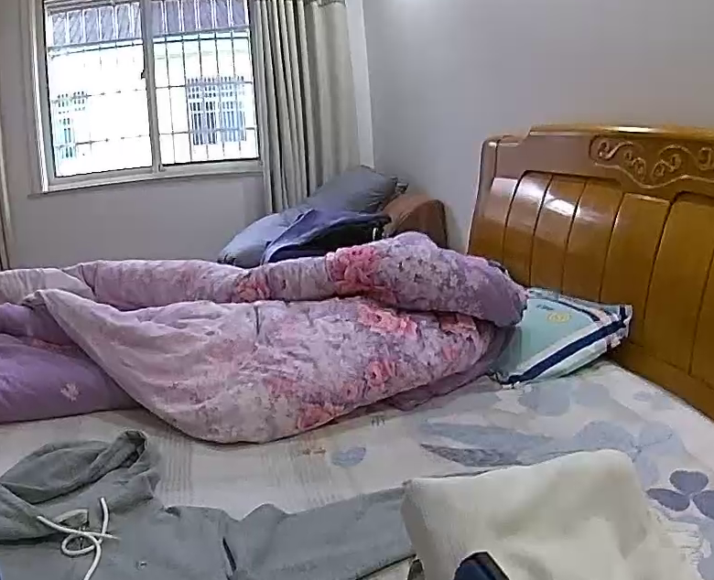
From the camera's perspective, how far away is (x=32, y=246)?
3043 mm

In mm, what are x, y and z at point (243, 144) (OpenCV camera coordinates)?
(-680, -939, 3475)

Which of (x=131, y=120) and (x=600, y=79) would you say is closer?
(x=600, y=79)

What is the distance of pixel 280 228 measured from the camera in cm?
275.5

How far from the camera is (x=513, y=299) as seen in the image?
1.224 meters

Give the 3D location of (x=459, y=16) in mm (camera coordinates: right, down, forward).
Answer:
(516, -1232, 2316)

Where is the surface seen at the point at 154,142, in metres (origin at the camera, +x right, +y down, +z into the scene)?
(-1.214, -0.966, 3.327)

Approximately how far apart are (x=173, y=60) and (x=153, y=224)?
109.1cm

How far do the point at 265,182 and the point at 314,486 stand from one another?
282.6 centimetres

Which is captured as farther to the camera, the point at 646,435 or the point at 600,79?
the point at 600,79

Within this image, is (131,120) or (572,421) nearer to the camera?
(572,421)

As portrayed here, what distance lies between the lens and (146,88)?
10.694 ft

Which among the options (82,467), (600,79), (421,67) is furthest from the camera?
(421,67)

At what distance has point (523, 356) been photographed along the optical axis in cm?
128.2

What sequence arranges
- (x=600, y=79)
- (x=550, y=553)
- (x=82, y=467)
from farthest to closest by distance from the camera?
(x=600, y=79) > (x=82, y=467) > (x=550, y=553)

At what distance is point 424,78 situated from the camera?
2.766m

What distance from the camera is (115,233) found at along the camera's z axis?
3.225 m

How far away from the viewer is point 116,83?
3211mm

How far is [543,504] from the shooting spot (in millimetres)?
486

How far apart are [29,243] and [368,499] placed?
3070 millimetres

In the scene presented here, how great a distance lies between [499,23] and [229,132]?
6.459 ft

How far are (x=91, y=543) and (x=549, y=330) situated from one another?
1104mm

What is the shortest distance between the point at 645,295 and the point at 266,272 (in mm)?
927
